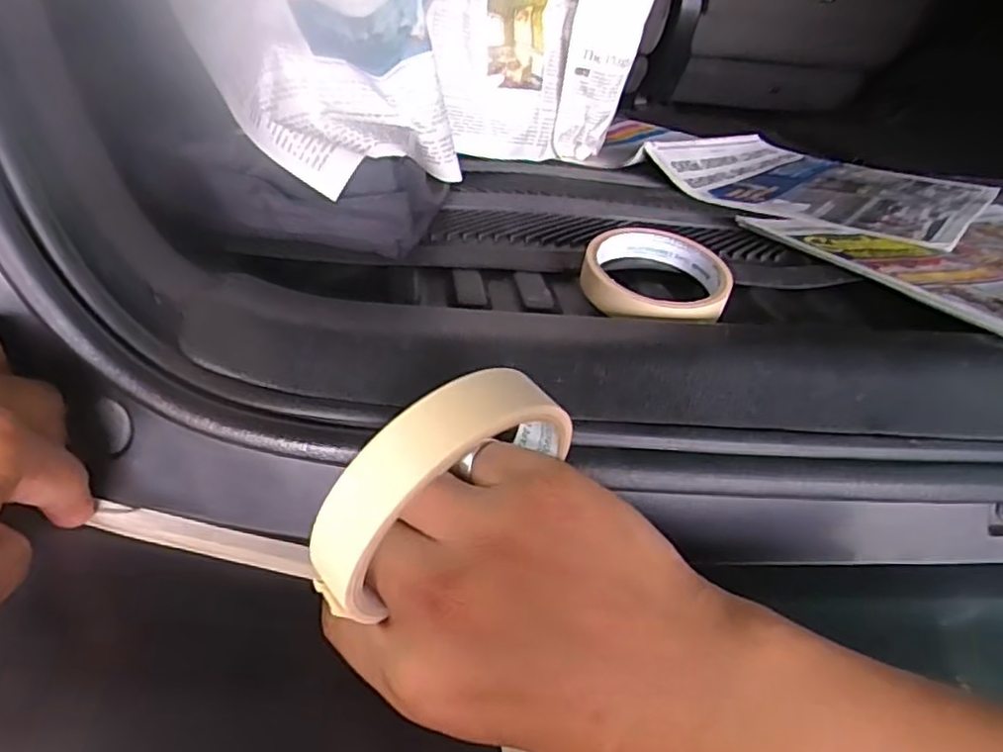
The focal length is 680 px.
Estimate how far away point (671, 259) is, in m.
0.404
